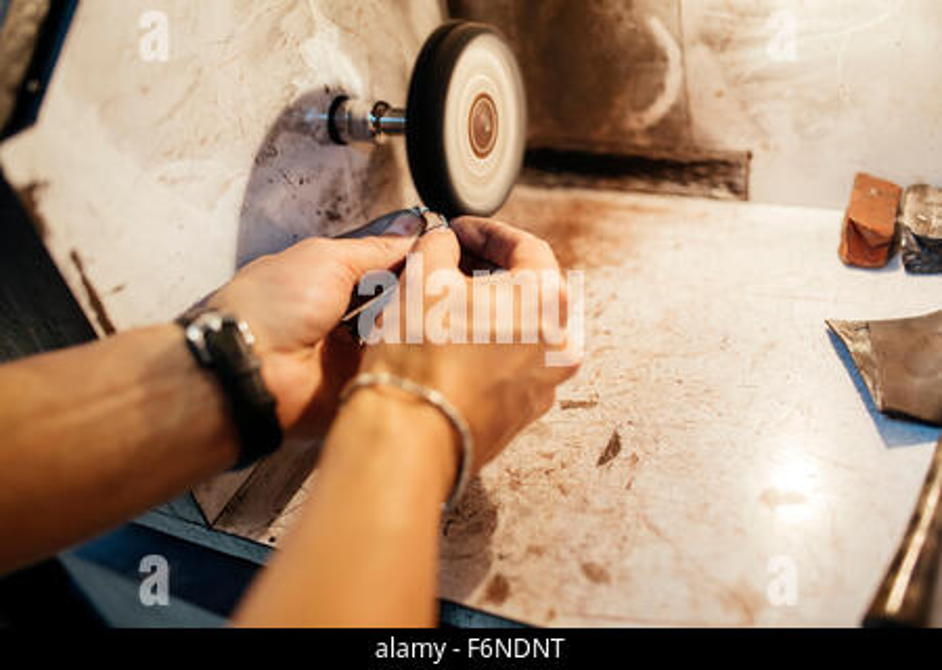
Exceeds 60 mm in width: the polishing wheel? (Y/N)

Y

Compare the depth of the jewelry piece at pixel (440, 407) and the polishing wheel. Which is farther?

the polishing wheel

